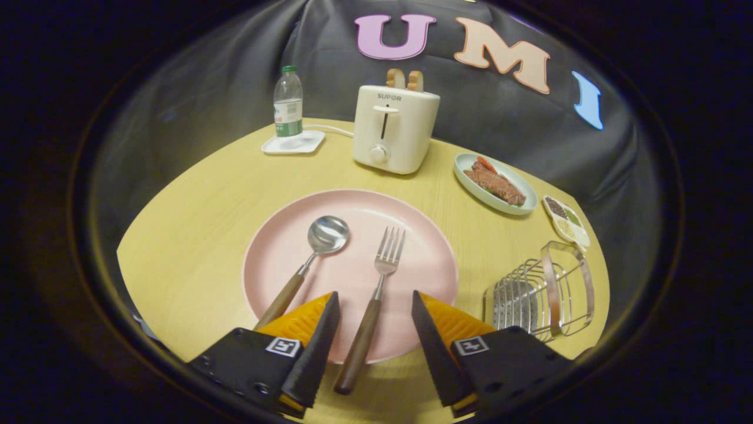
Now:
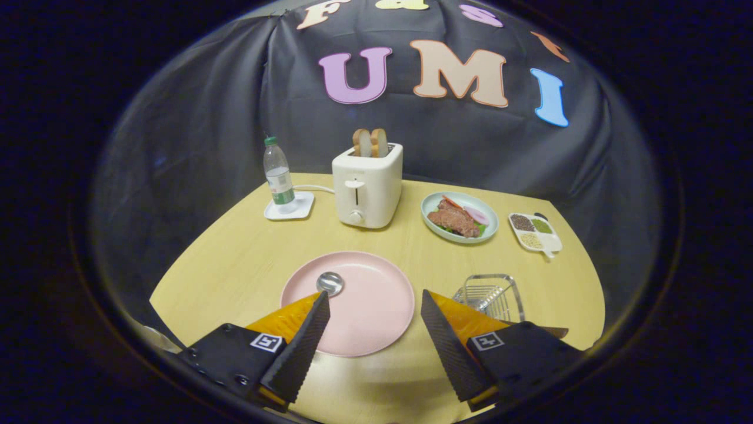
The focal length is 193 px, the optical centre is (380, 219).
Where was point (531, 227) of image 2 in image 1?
[564, 214]
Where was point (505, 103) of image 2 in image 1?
[546, 91]
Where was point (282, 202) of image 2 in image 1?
[285, 134]
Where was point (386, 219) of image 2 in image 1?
[414, 166]
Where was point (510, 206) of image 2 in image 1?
[543, 189]
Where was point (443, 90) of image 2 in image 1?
[486, 62]
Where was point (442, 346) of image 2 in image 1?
on the gripper
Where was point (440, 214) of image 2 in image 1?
[477, 174]
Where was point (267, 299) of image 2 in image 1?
[234, 247]
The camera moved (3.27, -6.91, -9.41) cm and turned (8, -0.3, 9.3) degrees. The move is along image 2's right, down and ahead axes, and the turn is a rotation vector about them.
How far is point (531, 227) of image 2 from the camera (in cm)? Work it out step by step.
In image 1: (564, 214)
Lens distortion: too large to triangulate
Depth ~ 40.0 cm
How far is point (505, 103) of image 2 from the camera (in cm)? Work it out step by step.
In image 1: (546, 91)
Lens distortion: too large to triangulate
Depth ~ 43.9 cm
